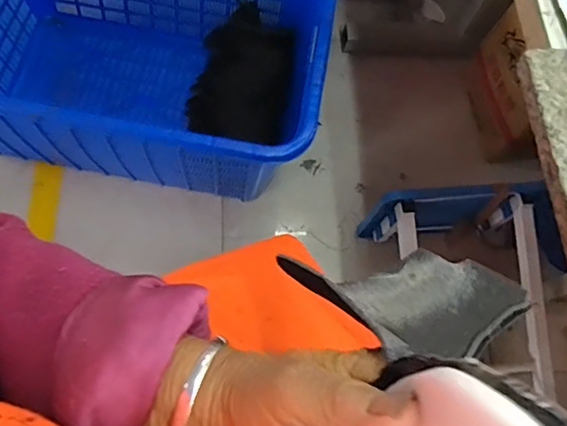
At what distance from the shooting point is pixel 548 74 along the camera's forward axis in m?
0.465

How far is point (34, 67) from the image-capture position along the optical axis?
1.178 metres

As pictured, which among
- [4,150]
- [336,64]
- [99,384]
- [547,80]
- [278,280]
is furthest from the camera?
[336,64]

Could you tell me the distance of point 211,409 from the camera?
9.41 inches

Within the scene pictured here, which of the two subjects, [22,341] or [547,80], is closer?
[22,341]

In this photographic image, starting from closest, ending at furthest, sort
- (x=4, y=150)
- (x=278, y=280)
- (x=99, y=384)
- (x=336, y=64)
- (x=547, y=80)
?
1. (x=99, y=384)
2. (x=547, y=80)
3. (x=278, y=280)
4. (x=4, y=150)
5. (x=336, y=64)

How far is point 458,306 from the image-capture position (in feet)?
0.981

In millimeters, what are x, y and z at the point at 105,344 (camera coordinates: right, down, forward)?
(-83, 59, 246)

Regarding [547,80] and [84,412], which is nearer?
[84,412]

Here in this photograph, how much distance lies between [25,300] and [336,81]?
3.565ft

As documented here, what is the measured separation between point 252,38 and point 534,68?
73.9 centimetres

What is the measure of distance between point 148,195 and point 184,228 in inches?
4.29

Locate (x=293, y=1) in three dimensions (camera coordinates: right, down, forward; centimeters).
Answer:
(2.0, -44.3, 106.8)

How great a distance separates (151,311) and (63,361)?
4.5 cm

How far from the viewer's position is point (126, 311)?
25.8cm

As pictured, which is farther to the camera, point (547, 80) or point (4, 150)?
point (4, 150)

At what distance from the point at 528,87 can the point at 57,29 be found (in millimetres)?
1098

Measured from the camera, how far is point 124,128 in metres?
0.813

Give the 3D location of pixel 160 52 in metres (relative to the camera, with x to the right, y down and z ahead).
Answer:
(-0.299, -0.388, 1.227)

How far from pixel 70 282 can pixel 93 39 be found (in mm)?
1100

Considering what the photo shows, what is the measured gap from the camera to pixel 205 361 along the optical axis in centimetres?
25.5

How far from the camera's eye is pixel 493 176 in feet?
3.842

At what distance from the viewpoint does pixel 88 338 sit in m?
0.250
